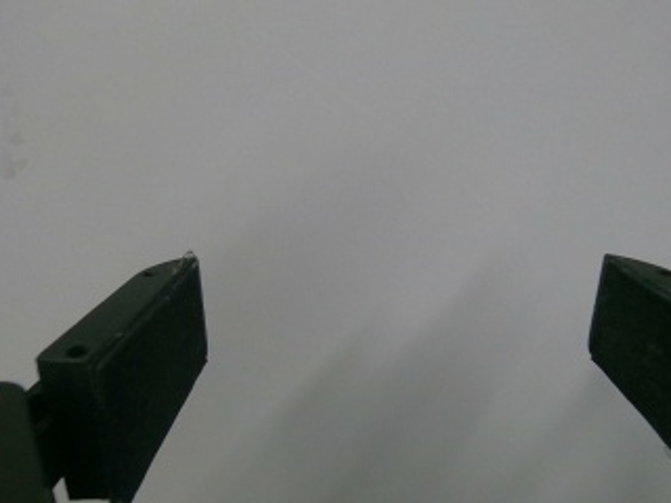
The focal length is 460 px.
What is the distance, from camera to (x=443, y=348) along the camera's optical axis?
0.448 ft

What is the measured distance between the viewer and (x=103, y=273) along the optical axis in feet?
0.58

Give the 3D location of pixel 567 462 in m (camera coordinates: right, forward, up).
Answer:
(0.060, 0.115, -0.055)

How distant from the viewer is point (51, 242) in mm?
191

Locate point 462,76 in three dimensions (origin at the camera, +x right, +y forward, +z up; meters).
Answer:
(0.054, 0.193, 0.075)

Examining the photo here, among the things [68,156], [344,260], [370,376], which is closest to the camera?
[370,376]

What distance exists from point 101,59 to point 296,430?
232 mm

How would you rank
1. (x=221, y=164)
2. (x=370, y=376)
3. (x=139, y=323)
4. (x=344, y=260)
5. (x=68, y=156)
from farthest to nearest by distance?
(x=68, y=156) > (x=221, y=164) > (x=344, y=260) > (x=370, y=376) > (x=139, y=323)

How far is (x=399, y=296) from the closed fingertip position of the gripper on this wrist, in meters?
0.04

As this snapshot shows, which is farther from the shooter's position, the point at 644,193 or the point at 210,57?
the point at 210,57

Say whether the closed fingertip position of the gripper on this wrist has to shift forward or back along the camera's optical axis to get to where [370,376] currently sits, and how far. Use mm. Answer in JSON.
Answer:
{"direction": "forward", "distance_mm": 24}

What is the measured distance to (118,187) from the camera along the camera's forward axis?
200 millimetres

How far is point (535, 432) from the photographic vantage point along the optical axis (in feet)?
0.39

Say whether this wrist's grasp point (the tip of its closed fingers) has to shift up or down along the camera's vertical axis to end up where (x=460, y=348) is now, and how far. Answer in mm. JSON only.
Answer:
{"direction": "down", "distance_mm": 22}

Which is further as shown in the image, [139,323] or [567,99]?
[567,99]

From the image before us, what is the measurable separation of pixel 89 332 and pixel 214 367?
0.275ft

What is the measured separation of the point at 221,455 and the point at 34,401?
80 millimetres

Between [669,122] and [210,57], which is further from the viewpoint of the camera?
[210,57]

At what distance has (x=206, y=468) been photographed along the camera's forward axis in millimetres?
133

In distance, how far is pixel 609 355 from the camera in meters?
0.09

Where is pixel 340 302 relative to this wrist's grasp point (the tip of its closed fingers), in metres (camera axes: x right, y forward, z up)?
(-0.011, 0.038, -0.010)

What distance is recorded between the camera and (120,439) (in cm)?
6.7

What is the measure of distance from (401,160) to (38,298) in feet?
0.49

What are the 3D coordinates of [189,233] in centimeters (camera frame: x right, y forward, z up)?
(-5.7, 17.9, 0.7)

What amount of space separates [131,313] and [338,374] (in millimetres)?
79

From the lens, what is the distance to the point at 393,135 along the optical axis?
0.602ft

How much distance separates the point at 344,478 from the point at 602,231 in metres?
0.11
